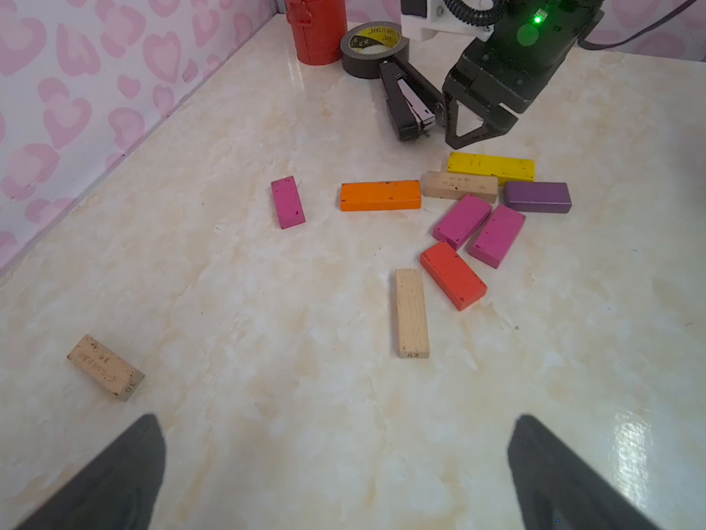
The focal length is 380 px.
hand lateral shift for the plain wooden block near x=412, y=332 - Right: 6.4 cm.
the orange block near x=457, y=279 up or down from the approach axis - Down.
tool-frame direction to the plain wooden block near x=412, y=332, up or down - Down.
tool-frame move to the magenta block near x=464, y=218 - Right: 13.0 cm; down: 8.2 cm; forward: 27.6 cm.
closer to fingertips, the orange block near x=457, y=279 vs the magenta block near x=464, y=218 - The orange block.
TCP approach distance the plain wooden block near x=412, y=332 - 18.2 cm.
